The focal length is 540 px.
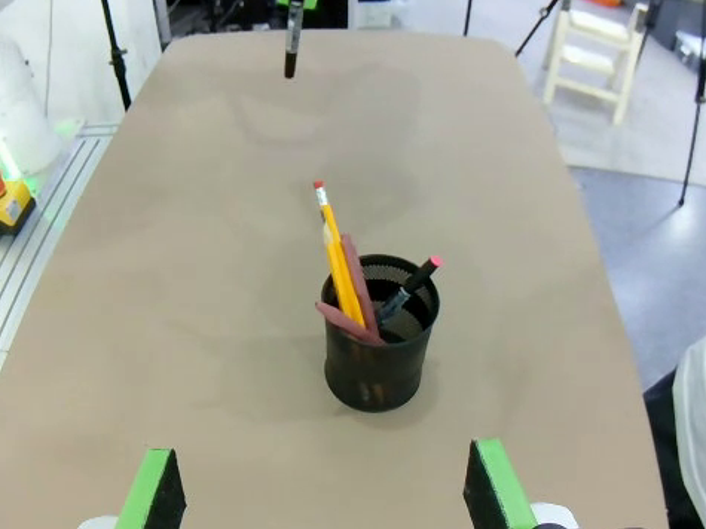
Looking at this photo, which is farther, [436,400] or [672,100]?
[672,100]

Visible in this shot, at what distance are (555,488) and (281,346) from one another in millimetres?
260

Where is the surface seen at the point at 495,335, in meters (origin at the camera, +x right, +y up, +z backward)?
(0.131, -0.063, -0.480)

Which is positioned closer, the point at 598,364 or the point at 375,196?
the point at 598,364

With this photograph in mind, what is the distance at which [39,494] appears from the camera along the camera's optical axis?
358 mm

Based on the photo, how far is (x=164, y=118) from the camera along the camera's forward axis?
2.343 feet

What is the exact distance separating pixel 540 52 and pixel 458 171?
298.7cm

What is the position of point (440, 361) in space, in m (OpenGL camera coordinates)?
(0.077, -0.084, -0.459)

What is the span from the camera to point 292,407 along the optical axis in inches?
16.77

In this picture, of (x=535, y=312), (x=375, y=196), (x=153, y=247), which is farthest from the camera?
(x=375, y=196)

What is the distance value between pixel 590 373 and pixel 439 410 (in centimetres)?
15.0

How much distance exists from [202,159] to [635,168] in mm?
2300

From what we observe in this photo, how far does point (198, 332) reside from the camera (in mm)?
473

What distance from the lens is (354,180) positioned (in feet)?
2.041

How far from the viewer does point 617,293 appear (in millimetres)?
1794

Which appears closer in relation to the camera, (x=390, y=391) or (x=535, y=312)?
(x=390, y=391)

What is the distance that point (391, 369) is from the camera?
37.8 cm

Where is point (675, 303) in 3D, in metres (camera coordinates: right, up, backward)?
(1.209, -0.124, -1.770)

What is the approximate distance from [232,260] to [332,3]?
170.8 cm

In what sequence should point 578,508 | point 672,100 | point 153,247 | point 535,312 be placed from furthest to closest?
point 672,100, point 153,247, point 535,312, point 578,508

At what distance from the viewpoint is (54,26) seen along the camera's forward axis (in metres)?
1.486

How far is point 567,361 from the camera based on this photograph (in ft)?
1.514

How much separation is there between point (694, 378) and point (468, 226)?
321 mm
